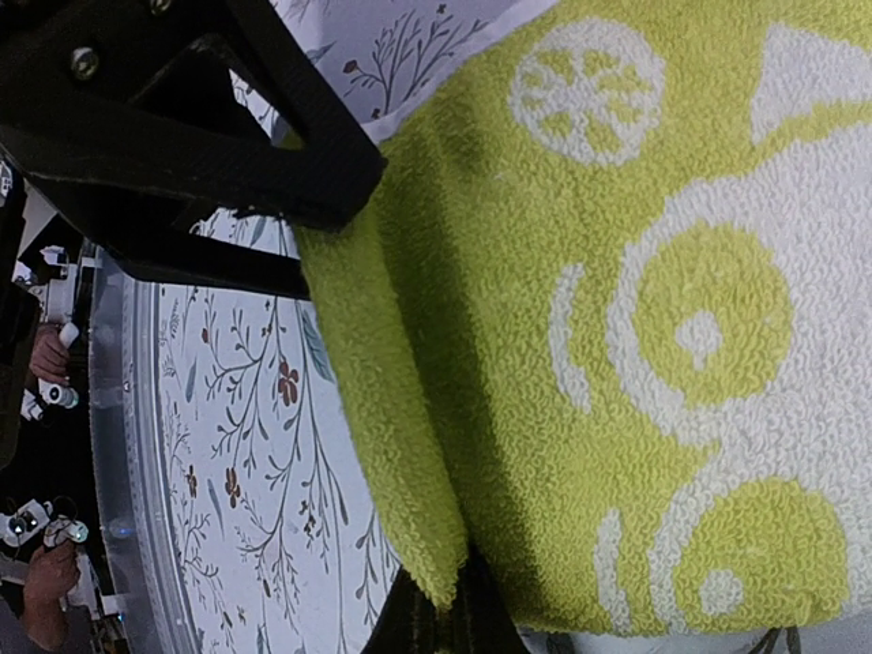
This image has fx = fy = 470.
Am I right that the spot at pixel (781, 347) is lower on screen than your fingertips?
No.
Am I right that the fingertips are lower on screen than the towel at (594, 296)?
Yes.
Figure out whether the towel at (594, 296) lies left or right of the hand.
Right, no doubt.
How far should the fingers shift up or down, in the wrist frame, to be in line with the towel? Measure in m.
0.06 metres up in the tool frame.
